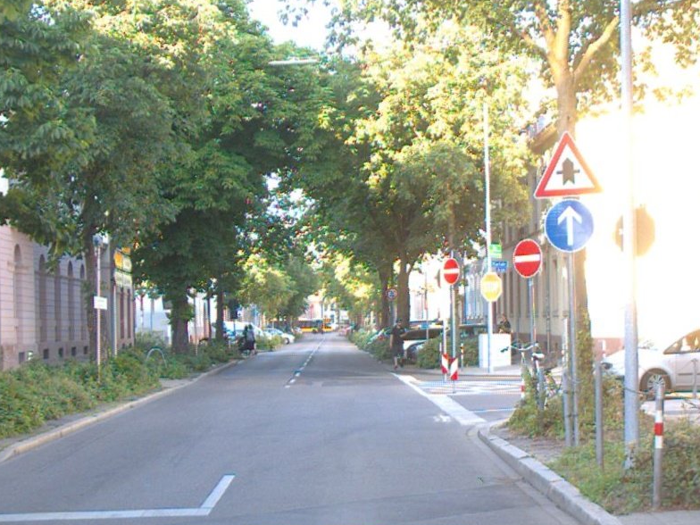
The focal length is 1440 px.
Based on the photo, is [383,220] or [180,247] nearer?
[180,247]

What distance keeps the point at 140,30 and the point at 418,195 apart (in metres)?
22.8

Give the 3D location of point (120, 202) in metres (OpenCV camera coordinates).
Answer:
(-5.34, -1.33, 33.61)

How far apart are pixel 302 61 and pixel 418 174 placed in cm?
547

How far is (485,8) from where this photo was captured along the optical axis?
69.7 ft

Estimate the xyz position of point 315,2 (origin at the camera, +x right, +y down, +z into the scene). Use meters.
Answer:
(-0.48, -3.55, 20.82)

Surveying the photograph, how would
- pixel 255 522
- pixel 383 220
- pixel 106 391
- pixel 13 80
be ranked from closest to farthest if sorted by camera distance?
pixel 255 522
pixel 13 80
pixel 106 391
pixel 383 220

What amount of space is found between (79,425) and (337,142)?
28173mm

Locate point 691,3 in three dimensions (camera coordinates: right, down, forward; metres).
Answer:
(5.46, -3.96, 23.23)

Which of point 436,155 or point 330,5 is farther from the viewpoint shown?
point 436,155

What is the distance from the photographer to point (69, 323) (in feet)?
203

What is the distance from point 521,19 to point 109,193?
14.7m

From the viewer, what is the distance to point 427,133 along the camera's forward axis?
171ft

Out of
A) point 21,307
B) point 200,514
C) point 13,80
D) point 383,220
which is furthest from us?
point 383,220

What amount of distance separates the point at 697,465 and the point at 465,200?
39815 millimetres

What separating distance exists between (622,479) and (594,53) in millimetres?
10436

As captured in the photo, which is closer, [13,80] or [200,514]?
[200,514]

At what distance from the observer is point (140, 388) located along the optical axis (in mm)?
36338

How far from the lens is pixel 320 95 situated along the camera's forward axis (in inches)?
1979

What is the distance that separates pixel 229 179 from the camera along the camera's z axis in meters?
49.3

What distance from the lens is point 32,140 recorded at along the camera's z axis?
2249 centimetres

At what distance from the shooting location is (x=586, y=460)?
15.1 m

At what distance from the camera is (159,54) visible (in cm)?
3449
